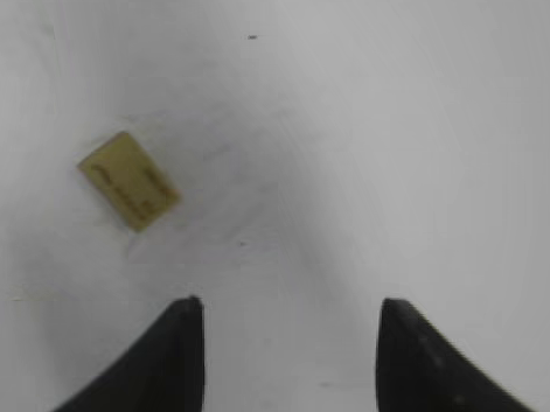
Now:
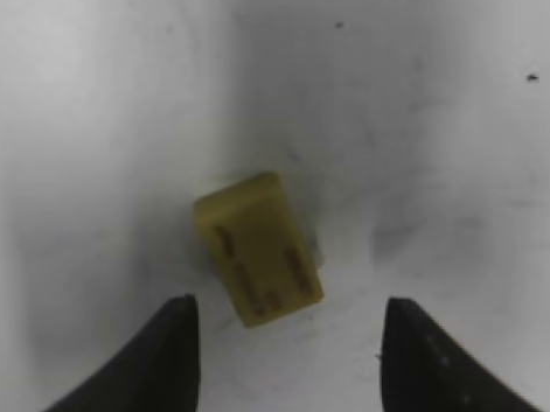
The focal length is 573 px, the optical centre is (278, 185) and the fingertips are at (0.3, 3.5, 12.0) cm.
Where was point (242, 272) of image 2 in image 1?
[120, 192]
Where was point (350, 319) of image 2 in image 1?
[206, 211]
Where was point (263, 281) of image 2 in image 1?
[137, 196]
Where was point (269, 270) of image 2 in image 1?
[138, 187]
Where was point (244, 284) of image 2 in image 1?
[124, 199]
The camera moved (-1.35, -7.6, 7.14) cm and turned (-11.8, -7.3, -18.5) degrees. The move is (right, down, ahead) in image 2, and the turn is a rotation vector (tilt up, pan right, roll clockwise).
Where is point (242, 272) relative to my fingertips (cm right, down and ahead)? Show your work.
In image 1: (120, 192)
Lens distortion: small
With the camera's turn undone = (120, 192) rotated by (11.8, 7.3, 18.5) degrees = (217, 36)
Disparity in y = 36 - 272 = -236 px
Pixels from centre = 36 - 185 = -149 px
Depth = (focal length * move down - pixels from centre * move ahead) / disparity = (573 * (-7.6) - (-149) * 7.14) / (-236) = (-4354.8 - (-1063.86)) / (-236) = -3290.94 / (-236) = 13.9 cm
Right of the camera = (x - centre x) * depth / focal length = (242 - 278) * 13.9 / 573 = -0.9 cm
Down from the camera = (y - centre y) * depth / focal length = (272 - 185) * 13.9 / 573 = 2.1 cm
From the fingertips = (right, down, depth) - fingertips = (-0.9, 2.1, 13.9) - (0.3, 3.5, 12.0) = (-1.2, -1.4, 1.9) cm
Between the fingers? no
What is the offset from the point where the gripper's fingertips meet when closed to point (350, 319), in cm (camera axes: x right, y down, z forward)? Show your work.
In image 1: (206, 211)
Lens distortion: small
With the camera's turn undone = (206, 211) rotated by (11.8, 7.3, 18.5) degrees = (292, 82)
Disparity in y = 82 - 319 = -237 px
Pixels from centre = 82 - 185 = -103 px
Depth = (focal length * move down - pixels from centre * move ahead) / disparity = (573 * (-7.6) - (-103) * 7.14) / (-237) = (-4354.8 - (-735.42)) / (-237) = -3619.38 / (-237) = 15.3 cm
Right of the camera = (x - centre x) * depth / focal length = (350 - 278) * 15.3 / 573 = 1.9 cm
Down from the camera = (y - centre y) * depth / focal length = (319 - 185) * 15.3 / 573 = 3.6 cm
From the fingertips = (right, down, depth) - fingertips = (1.9, 3.6, 15.3) - (0.3, 3.5, 12.0) = (1.6, 0.1, 3.3) cm
Between the fingers? no
